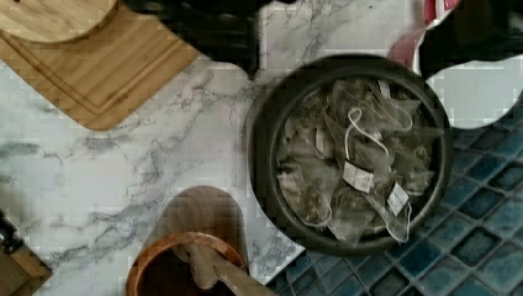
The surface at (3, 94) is 0 mm above the countertop.
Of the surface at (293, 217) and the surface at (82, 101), the surface at (82, 101) is lower.
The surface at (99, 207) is 0 mm above the countertop.
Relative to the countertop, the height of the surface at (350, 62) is 136 mm.
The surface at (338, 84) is 142 mm above the countertop.
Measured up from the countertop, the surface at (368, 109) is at 145 mm.
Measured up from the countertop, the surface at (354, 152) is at 184 mm.
